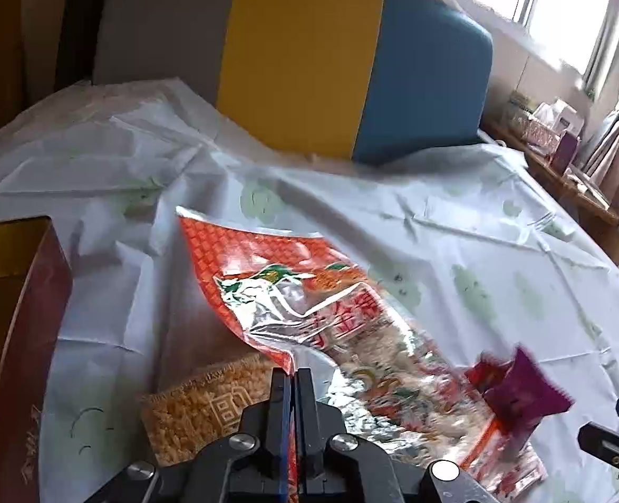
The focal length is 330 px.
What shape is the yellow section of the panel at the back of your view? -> Roughly rectangular, narrowing slightly downward
camera to point column 300, row 341 distance pls
I need it in centimetres. -> 14.6
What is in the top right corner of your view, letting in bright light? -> A window
What depth would a depth sensor at the camera report for the large orange snack bag at column 318, row 313 in centimetres? -> 15.8
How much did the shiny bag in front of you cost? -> I can't tell its price from the photo.
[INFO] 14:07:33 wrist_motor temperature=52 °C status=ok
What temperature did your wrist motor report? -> 52 °C
From where this photo was taken, how far away is point column 458, row 252 in centimetres? -> 31.0
Quick one: depth of point column 243, row 460 in centimetres? -> 6.6
